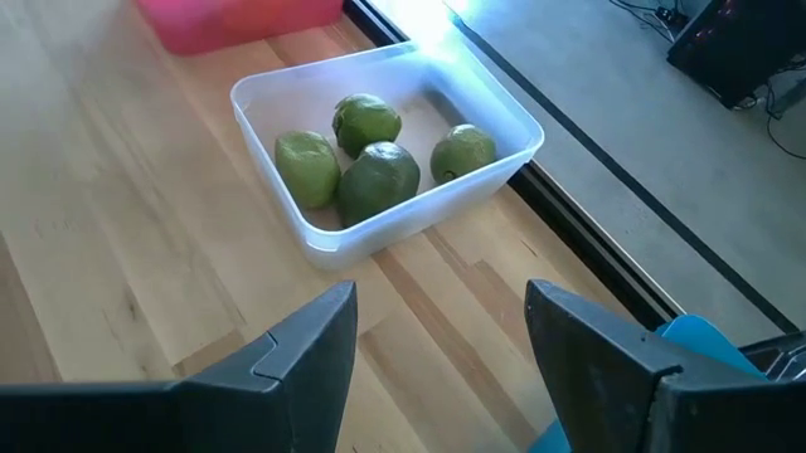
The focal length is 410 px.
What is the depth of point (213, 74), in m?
0.34
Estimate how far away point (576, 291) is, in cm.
31.0
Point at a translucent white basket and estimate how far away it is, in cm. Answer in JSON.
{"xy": [432, 81], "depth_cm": 35.1}
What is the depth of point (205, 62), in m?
0.34
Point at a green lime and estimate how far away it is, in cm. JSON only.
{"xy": [306, 162], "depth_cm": 26.4}
